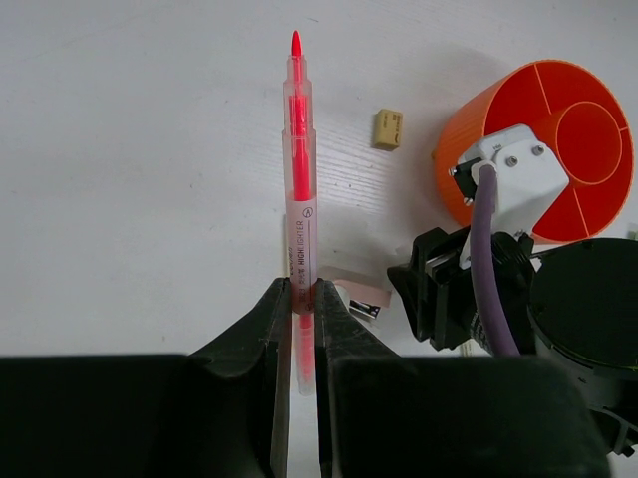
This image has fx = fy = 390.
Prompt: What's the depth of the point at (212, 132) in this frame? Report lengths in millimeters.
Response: Roughly 334mm.

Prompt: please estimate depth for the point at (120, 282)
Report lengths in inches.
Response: Its depth is about 12.3in.

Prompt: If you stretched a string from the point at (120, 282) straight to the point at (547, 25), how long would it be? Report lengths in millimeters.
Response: About 507mm.

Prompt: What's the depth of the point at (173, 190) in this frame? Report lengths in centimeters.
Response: 32.4cm, roughly.

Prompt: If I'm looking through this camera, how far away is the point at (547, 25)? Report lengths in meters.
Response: Somewhere near 0.426m.

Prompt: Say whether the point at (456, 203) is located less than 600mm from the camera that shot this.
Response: Yes.

